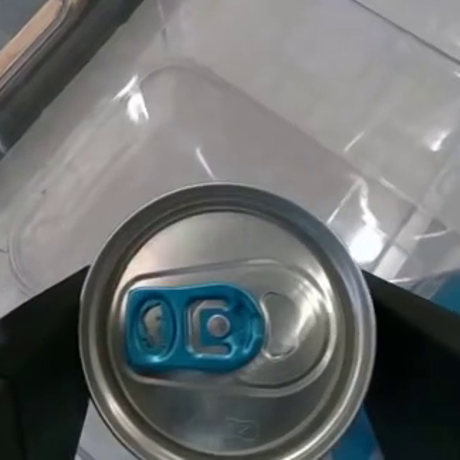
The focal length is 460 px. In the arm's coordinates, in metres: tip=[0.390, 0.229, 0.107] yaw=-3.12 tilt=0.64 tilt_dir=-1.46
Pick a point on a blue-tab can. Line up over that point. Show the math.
Blue-tab can: at (222, 325)
Spot straight below the gripper: (226, 288)
Error right in the picture: about -0.001 m
Error up in the picture: about -0.010 m
Picture right, in the arm's axes = (cos(yaw), sin(yaw)) = (cos(-3.12), sin(-3.12)) = (-1.000, -0.022)
Picture up, in the arm's axes = (-sin(yaw), cos(yaw)) = (0.022, -1.000)
Move = error right * picture right + error up * picture up = -0.001 * (-1.000, -0.022) + (-0.010) * (0.022, -1.000) = (0.001, 0.010) m
Target = tip + move = (0.390, 0.229) + (0.001, 0.010) = (0.391, 0.239) m
Distance to move = sqrt(0.001^2 + 0.010^2) = 0.010 m
Lined up to begin with (within 0.02 m)? 0.010 < 0.02, so yes
